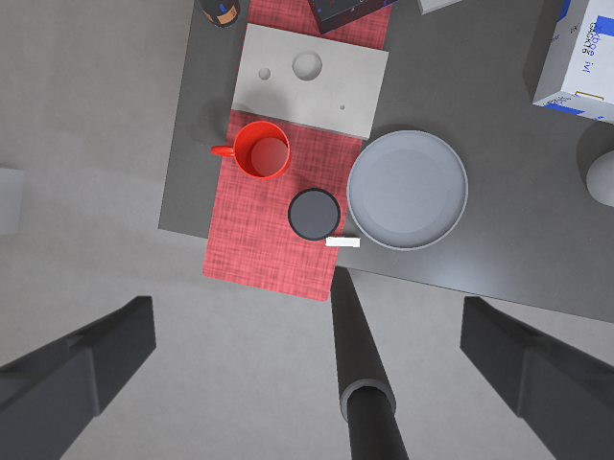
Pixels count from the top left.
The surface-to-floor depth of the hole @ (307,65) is 1.6 centimetres.
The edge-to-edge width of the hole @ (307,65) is 4.4 centimetres.
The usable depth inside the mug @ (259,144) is 8.0 centimetres.
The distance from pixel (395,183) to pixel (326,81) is 18.4 centimetres.
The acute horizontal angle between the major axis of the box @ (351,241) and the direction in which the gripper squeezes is 2°.
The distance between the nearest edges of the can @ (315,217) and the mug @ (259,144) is 4.0 centimetres.
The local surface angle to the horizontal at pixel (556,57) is 90°.
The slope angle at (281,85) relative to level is 0°.
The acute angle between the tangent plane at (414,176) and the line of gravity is 90°.
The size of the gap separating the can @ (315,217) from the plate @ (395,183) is 1.7 centimetres.
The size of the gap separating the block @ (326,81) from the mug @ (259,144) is 2.3 centimetres.
